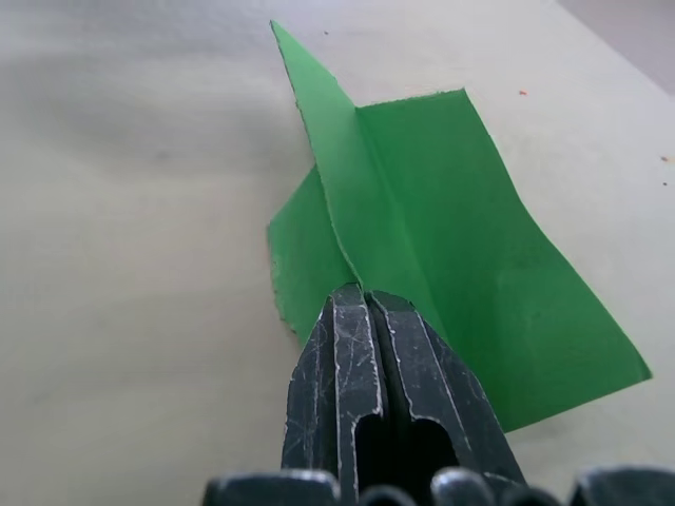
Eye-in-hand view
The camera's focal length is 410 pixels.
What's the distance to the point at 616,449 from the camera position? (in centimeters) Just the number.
10.4
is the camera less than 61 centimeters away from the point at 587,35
yes
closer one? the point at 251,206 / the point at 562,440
point at 562,440
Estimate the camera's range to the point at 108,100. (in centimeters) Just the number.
13.8
